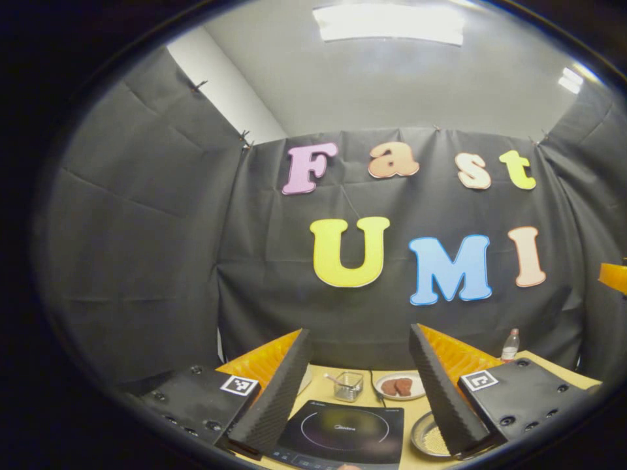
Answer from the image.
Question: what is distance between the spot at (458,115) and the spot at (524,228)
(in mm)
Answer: Roughly 1817 millimeters in a straight line.

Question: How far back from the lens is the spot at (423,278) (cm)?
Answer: 75.0 centimeters or so.

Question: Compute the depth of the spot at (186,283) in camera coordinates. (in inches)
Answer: Maybe 31.2 inches.

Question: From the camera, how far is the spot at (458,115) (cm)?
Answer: Maybe 150.9 centimeters.

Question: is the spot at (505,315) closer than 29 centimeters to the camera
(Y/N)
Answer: N

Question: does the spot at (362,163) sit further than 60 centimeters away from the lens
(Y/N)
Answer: Y

